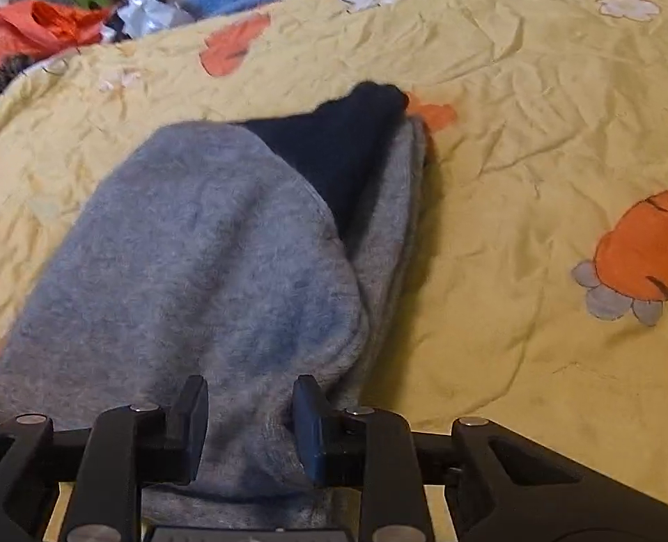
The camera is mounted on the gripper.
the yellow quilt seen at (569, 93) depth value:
31.4 cm.
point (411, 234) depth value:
24.7 cm.
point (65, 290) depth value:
24.7 cm.
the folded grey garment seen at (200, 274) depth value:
23.0 cm.
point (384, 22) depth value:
47.9 cm.
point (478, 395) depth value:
19.2 cm.
